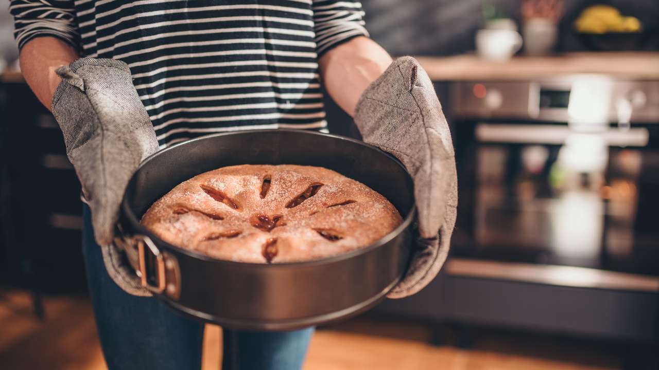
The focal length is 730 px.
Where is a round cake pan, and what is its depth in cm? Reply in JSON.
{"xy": [273, 280], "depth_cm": 55.4}
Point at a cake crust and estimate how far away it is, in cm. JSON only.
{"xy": [272, 214], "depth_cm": 69.7}
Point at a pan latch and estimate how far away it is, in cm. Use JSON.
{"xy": [152, 264], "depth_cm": 58.1}
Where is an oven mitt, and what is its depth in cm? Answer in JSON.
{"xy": [423, 157], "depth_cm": 65.6}
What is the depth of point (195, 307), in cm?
57.7
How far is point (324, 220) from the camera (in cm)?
66.7
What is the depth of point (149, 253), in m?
0.579
